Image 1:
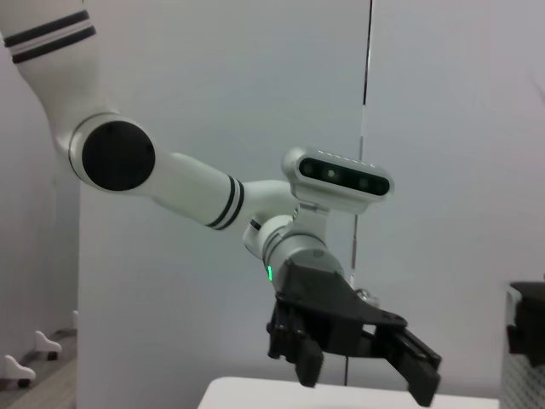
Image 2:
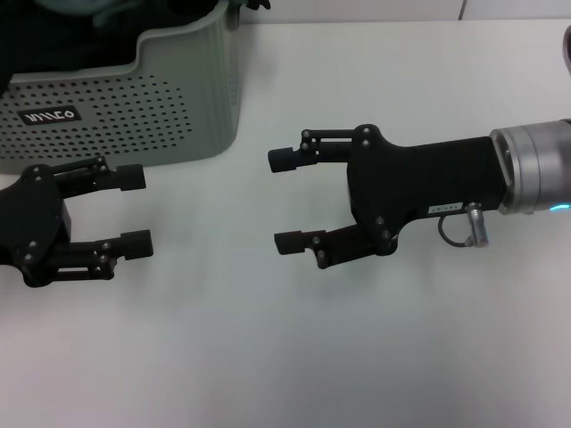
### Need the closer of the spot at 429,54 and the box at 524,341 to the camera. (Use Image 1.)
the box at 524,341

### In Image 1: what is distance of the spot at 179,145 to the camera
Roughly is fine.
75 cm

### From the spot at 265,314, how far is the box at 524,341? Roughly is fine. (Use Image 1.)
40 cm

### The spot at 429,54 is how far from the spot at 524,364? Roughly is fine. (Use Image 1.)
42 cm

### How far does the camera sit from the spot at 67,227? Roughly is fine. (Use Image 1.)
296 cm

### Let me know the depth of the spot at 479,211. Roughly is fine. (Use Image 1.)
72 cm

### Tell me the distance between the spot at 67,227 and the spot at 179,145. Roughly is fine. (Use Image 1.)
246 cm

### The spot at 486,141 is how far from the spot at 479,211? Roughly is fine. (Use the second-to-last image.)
10 cm

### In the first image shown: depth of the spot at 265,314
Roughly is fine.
76 cm

